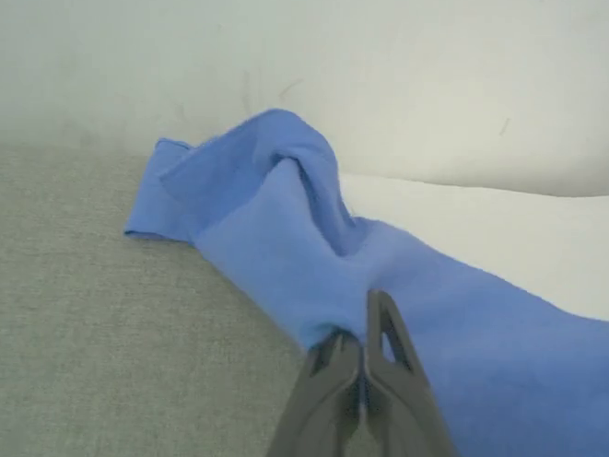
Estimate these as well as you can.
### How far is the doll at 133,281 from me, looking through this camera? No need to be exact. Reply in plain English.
This photo doesn't show any doll.

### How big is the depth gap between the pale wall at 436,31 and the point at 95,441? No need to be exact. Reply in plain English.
Roughly 178 millimetres farther from the camera.

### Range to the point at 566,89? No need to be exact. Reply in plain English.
415 millimetres.

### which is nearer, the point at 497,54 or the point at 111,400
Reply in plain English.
I'd say the point at 111,400.

